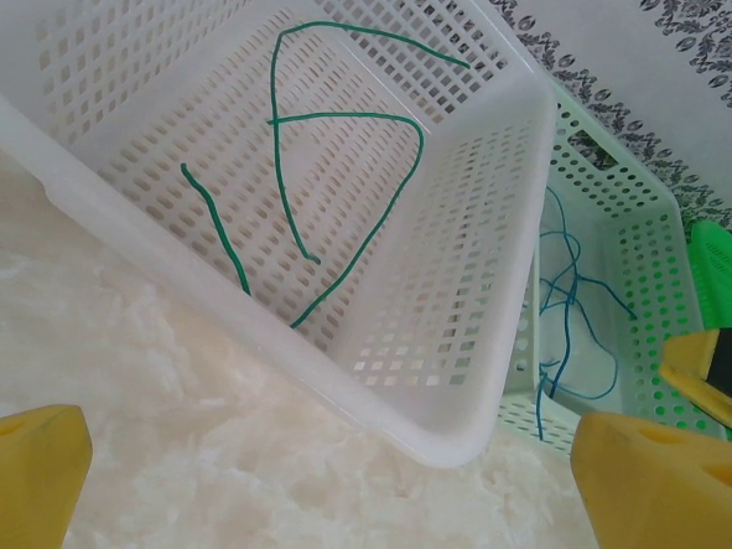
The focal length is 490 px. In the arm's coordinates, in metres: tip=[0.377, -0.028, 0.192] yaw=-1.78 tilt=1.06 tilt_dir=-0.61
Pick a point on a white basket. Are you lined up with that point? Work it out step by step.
White basket: at (114, 68)
Going straight down, the gripper lands at: (108, 471)
Error right in the image ≈ -0.047 m
Error up in the image ≈ 0.184 m
Image right, in the arm's axes = (cos(yaw), sin(yaw)) = (cos(-1.78), sin(-1.78)) = (-0.208, -0.978)
Image up, in the arm's axes = (-sin(yaw), cos(yaw)) = (0.978, -0.208)
Move = error right * image right + error up * image up = -0.047 * (-0.208, -0.978) + 0.184 * (0.978, -0.208) = (0.190, 0.008) m
Target = tip + move = (0.377, -0.028) + (0.190, 0.008) = (0.567, -0.020) m
Distance to move = sqrt(0.190^2 + 0.008^2) = 0.190 m
Lined up (within 0.02 m)? 0.190 >= 0.02, so no
